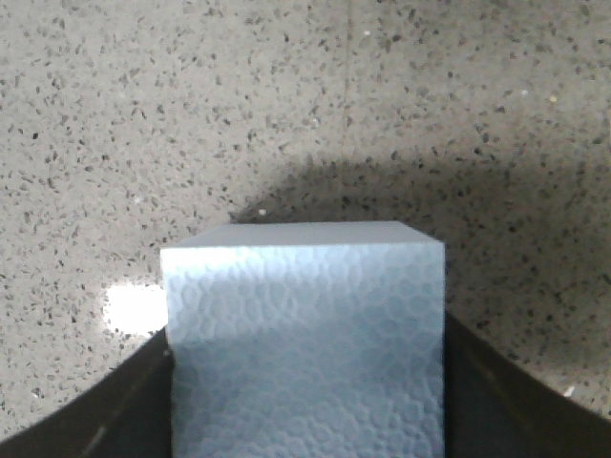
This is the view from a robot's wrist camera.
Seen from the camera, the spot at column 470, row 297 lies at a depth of 15.7 cm.
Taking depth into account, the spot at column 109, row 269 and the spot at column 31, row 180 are 4.2 cm apart.
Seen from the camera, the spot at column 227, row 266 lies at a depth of 9.8 cm.
